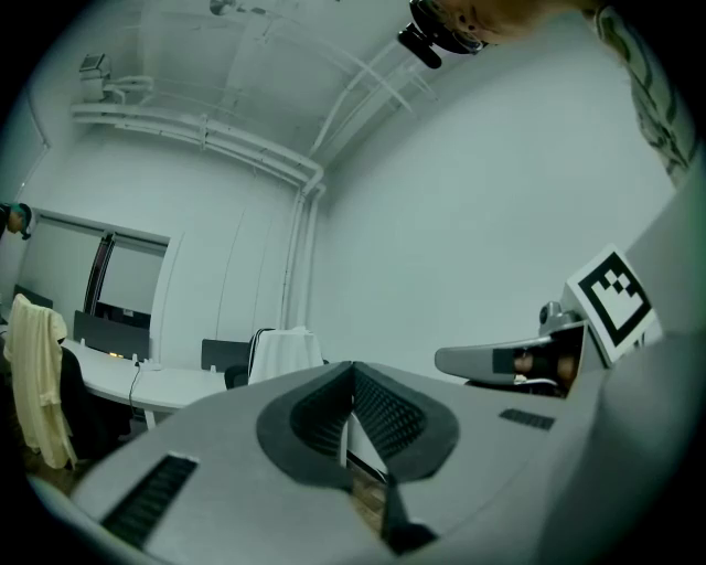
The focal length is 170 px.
Seen from the camera, point (388, 309) lies at a depth of 113 cm.
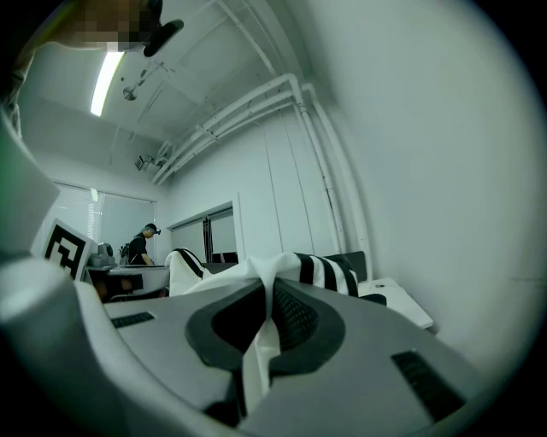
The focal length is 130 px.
Seen from the camera, point (244, 161) lies at a depth of 163 cm.
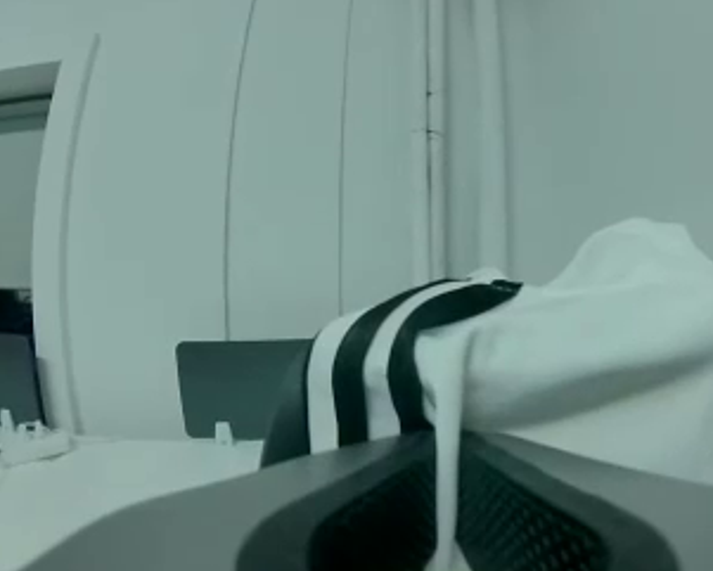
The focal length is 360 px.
Seen from the camera, point (330, 178) lies at a depth of 99 cm.
